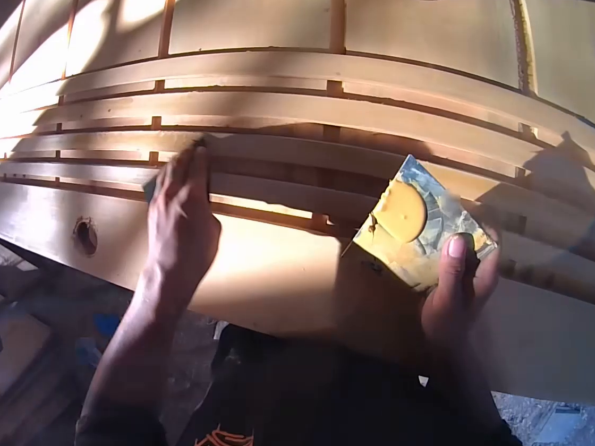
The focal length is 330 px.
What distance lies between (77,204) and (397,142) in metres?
0.449

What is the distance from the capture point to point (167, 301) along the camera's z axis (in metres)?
0.266

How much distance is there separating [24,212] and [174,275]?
17.69 inches

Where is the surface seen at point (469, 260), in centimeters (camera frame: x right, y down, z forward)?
(14.4, 2.6, 24.2)

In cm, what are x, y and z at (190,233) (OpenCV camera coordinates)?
(-9.6, 0.9, 28.4)

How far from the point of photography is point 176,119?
14.51 inches

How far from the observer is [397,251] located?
0.275 meters

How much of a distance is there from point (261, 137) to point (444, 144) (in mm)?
195

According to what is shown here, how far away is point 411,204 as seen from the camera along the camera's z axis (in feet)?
0.801

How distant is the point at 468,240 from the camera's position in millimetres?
237

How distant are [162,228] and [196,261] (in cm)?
4.5

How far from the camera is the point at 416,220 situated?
0.818 feet

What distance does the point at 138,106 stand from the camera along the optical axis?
368 millimetres

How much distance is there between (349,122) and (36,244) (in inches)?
22.32

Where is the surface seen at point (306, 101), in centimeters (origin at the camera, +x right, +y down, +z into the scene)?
(1.3, -12.5, 32.4)

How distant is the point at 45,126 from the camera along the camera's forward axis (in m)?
0.428

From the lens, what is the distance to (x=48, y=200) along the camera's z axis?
437 millimetres
